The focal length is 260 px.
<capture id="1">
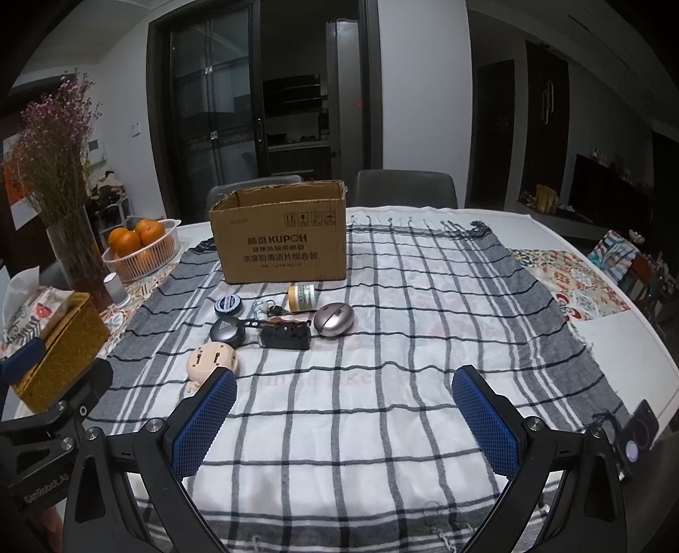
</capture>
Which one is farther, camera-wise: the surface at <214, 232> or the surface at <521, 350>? the surface at <214, 232>
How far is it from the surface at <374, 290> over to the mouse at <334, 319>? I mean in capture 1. 12.0 cm
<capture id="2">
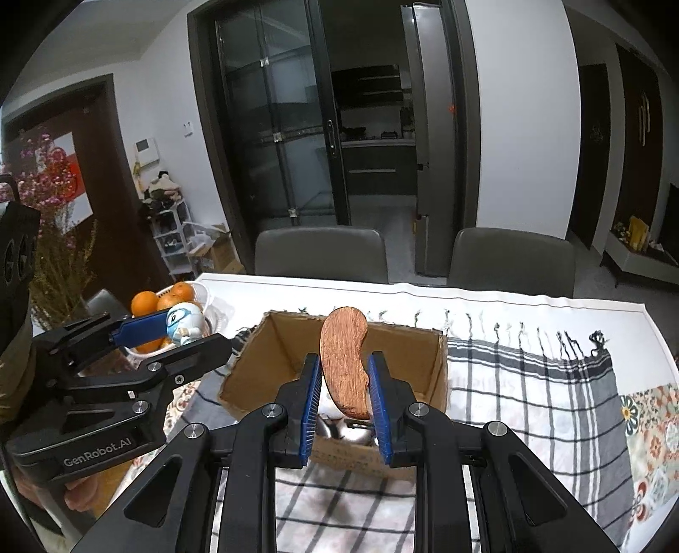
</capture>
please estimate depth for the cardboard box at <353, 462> 23.9 cm
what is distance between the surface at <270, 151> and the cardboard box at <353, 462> 158.4 cm
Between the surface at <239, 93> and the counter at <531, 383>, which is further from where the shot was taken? the surface at <239, 93>
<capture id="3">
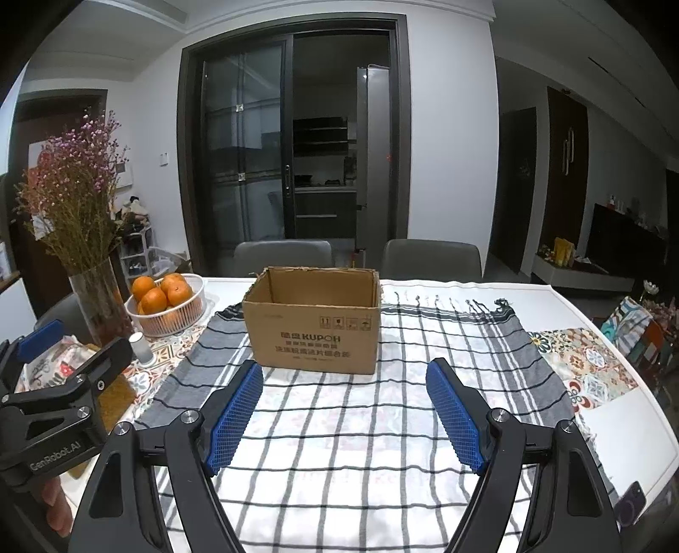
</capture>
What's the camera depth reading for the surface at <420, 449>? 32.2 cm
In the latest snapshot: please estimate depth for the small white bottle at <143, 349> 43.6 cm
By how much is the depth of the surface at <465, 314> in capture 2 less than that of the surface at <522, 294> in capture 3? 23.9 cm
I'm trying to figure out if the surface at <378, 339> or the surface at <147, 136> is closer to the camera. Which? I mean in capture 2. the surface at <378, 339>
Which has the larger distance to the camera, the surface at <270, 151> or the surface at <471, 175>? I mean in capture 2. the surface at <270, 151>
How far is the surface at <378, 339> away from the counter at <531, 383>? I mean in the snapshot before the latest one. 29.6 cm
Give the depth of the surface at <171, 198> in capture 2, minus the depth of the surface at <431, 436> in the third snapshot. 108.8 cm
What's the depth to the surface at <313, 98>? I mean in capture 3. 279.8 cm
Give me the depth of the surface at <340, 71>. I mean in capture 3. 251.8 cm
